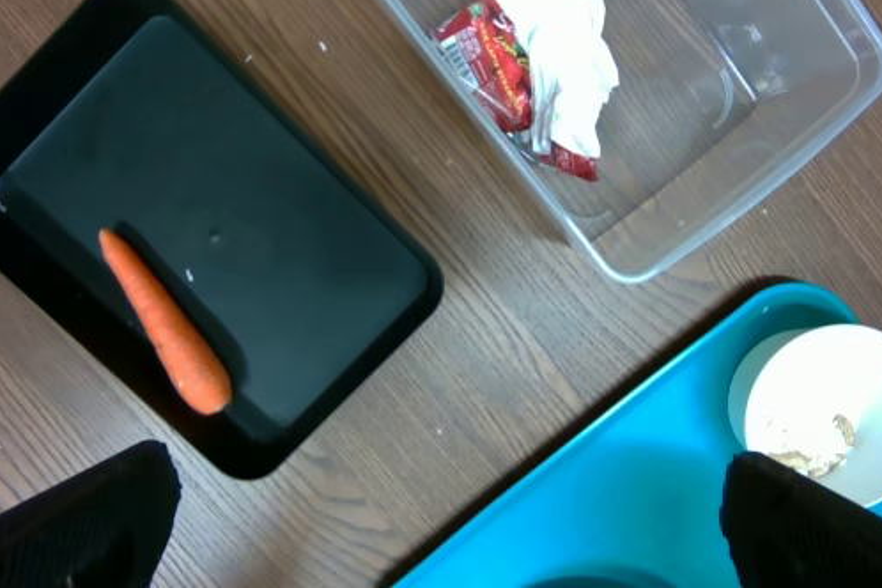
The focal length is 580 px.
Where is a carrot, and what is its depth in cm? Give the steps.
Pixel: (199, 378)
Edges: (101, 229), (220, 409)
Span in pixels = √((220 - 101)² + (409 - 229)²) = 216 px
Actual span ≈ 13.9 cm
Depth = focal length × actual span / span in pixels = 580 × 13.9 / 216 = 37.3 cm
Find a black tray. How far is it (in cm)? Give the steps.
Pixel: (128, 139)
Edges: (18, 73), (351, 388)
Span in pixels = √((351 - 18)² + (388 - 73)²) = 458 px
Actual span ≈ 28.6 cm
Depth = focal length × actual span / span in pixels = 580 × 28.6 / 458 = 36.2 cm
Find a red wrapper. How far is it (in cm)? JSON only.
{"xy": [479, 46], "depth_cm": 34.8}
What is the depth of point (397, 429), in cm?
39.7
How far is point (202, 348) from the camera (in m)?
0.372
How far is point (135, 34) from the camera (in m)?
0.363
